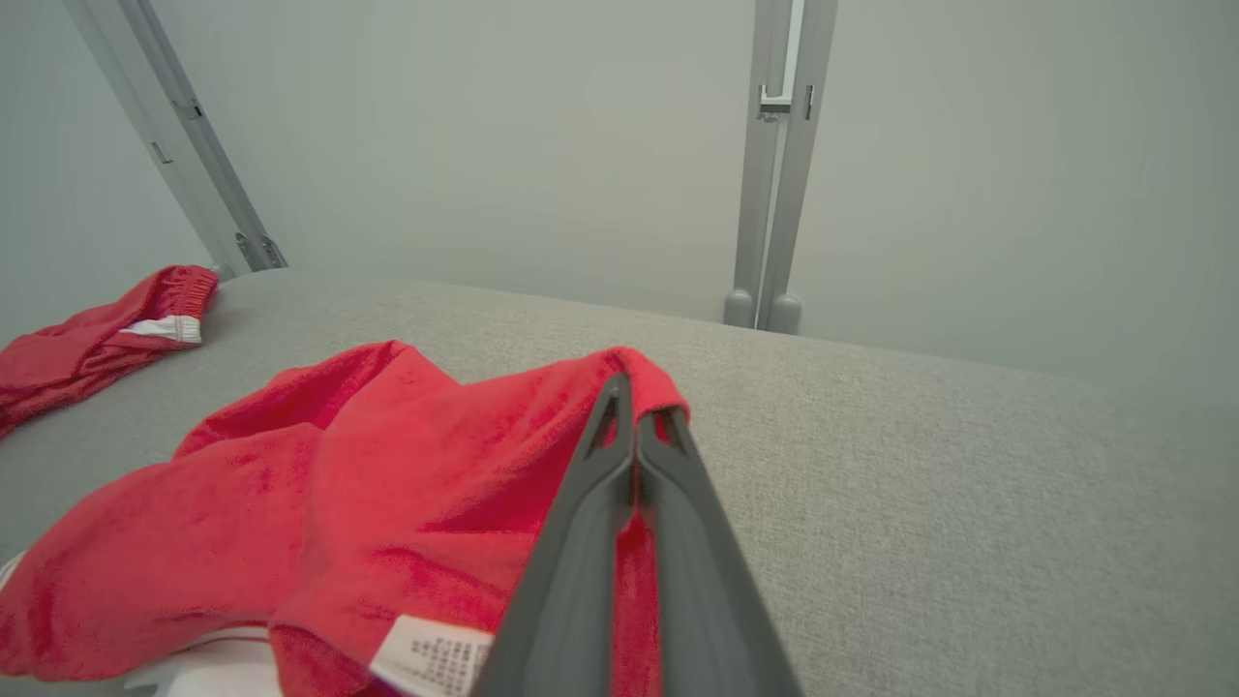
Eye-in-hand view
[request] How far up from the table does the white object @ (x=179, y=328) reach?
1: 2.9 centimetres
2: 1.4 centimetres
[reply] 1
